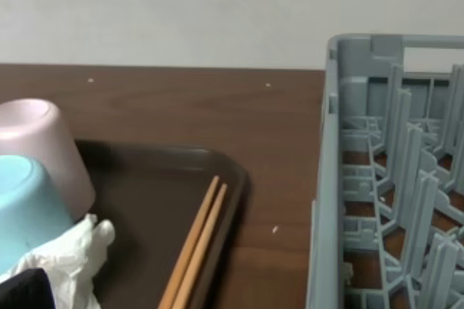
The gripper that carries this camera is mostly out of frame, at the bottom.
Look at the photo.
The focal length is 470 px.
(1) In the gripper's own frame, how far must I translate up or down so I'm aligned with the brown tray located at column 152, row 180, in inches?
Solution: Down by 5.1 in.
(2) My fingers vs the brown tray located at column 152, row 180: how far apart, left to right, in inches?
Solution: Left by 4.7 in.
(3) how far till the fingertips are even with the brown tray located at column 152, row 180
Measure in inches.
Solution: ~10.9 in.
